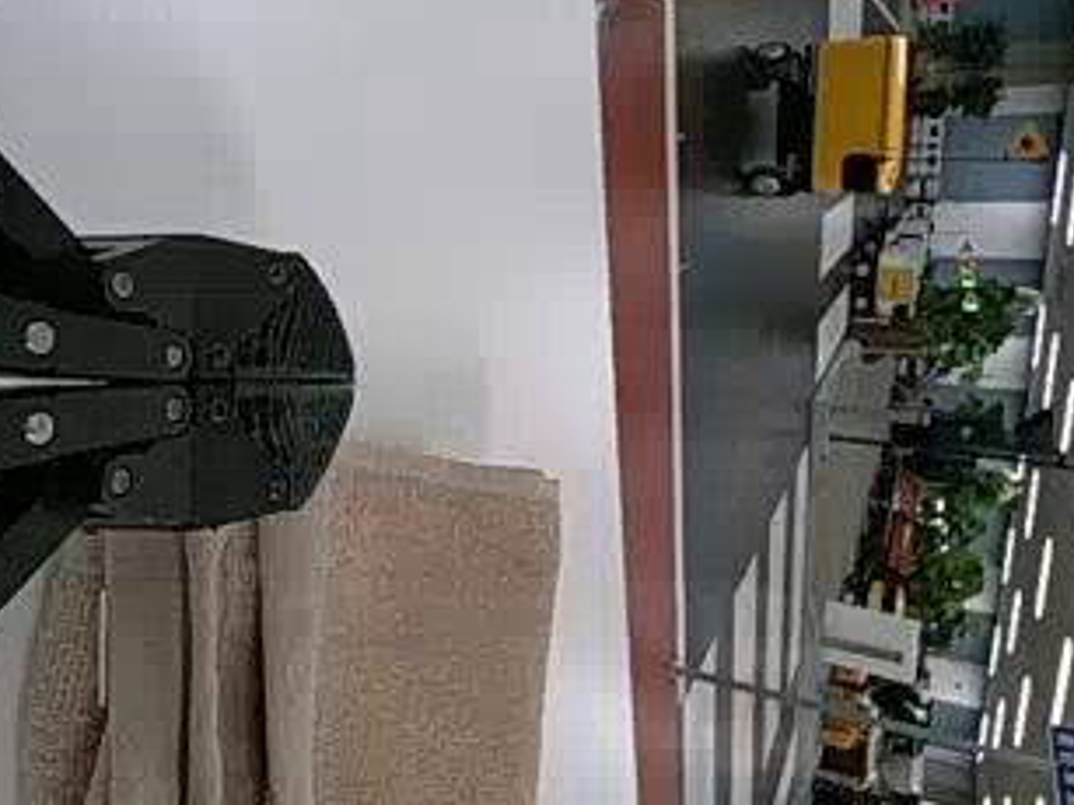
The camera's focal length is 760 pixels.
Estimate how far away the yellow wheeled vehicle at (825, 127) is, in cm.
364.0
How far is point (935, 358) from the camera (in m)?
8.614
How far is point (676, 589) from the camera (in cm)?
358.1
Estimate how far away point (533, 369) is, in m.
0.433
